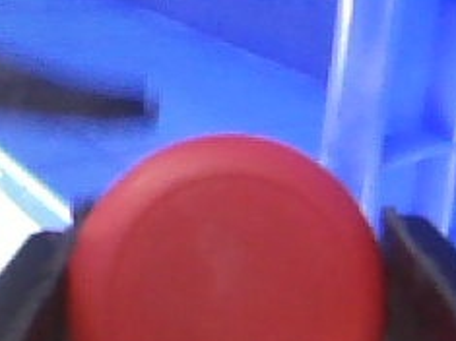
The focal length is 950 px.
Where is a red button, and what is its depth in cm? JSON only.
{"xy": [228, 283], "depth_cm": 10.4}
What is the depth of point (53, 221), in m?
0.27
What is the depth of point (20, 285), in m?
0.10
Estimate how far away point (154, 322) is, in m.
0.10
